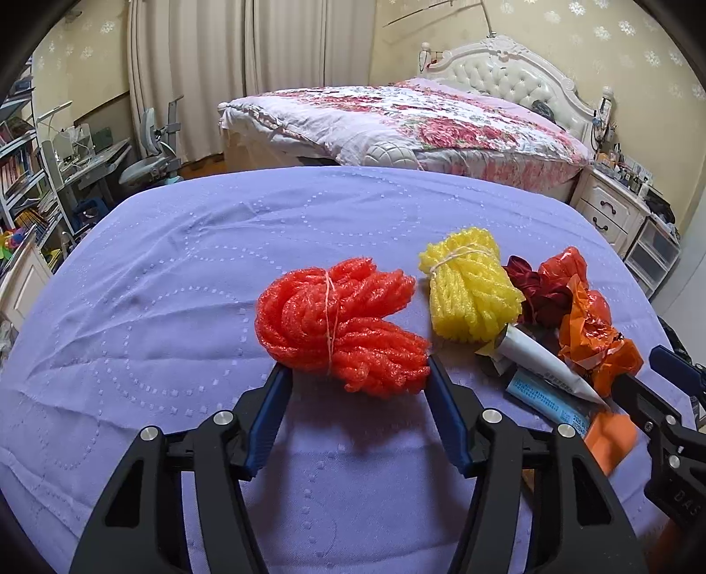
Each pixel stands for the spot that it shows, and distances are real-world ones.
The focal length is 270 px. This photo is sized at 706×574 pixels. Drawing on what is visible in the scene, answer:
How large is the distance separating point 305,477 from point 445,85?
2485mm

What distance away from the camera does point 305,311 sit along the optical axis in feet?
0.330

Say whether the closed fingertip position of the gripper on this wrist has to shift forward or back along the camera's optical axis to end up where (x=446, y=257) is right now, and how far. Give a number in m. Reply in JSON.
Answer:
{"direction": "forward", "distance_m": 0.019}

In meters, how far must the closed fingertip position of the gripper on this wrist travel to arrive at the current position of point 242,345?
0.068

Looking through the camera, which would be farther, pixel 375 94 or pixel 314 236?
pixel 375 94

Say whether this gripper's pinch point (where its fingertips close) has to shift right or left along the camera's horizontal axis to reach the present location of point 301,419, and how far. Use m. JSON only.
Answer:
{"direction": "left", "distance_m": 0.026}

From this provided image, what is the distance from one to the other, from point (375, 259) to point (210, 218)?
17.5cm

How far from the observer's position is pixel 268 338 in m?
0.104

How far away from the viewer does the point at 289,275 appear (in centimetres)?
11.5

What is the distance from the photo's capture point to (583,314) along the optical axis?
4.30 inches

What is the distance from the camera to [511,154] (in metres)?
0.631

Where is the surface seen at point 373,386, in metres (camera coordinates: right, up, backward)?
(0.006, -0.033, -0.097)

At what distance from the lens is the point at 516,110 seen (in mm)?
1229

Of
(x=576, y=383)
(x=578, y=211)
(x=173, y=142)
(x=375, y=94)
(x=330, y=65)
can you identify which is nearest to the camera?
(x=576, y=383)

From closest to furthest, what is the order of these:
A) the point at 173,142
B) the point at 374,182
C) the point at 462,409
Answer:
the point at 462,409 → the point at 374,182 → the point at 173,142

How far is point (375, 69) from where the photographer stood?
2.289 metres

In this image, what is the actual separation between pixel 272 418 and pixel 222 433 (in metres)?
0.023

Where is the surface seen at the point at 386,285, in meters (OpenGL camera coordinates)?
(0.013, 0.005, -0.114)

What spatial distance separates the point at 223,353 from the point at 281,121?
74.1 centimetres

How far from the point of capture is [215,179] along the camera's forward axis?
31.2 centimetres

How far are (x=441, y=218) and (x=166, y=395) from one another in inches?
10.34

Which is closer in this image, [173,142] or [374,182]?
[374,182]

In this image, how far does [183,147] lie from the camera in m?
1.851

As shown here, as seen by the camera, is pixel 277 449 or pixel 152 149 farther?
pixel 152 149

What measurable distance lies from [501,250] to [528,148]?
31.92 inches

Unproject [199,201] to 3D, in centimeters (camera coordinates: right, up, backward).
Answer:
(-18.5, 11.2, -26.7)

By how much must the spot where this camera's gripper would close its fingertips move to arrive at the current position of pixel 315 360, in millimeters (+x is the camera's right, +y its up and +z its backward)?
(-16, 10, 29)
